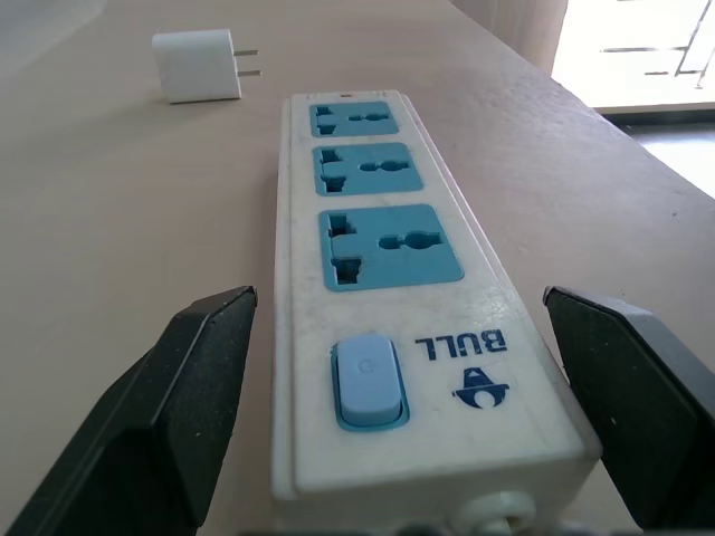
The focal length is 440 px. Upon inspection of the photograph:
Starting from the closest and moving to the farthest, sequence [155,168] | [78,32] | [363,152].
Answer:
[363,152] < [155,168] < [78,32]

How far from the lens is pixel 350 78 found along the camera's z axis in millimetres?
319

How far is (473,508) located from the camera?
0.250 ft

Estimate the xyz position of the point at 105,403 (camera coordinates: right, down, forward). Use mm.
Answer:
(-34, 18, 59)

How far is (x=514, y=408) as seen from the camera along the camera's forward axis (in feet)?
0.254

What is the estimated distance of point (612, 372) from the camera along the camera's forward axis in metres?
0.079

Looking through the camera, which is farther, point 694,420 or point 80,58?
point 80,58

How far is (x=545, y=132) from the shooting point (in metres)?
0.246

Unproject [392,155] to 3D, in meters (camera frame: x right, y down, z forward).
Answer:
(0.011, -0.039, 0.151)

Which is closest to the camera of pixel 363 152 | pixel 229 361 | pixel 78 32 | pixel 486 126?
pixel 229 361

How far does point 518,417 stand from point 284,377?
0.043 meters

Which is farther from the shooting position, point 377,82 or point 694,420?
point 377,82

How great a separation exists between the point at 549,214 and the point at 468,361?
0.121 m

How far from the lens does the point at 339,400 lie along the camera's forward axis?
0.079 meters

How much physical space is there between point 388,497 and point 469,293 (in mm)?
47

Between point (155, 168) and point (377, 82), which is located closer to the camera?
point (155, 168)

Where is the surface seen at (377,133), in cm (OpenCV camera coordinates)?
(0.6, -5.1, 16.5)

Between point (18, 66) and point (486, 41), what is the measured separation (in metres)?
0.383

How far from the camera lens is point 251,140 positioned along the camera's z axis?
0.242 meters

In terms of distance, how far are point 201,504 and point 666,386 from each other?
0.073m

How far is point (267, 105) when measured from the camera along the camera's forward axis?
280 millimetres

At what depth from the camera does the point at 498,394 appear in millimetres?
80

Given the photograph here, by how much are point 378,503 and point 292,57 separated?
356 mm
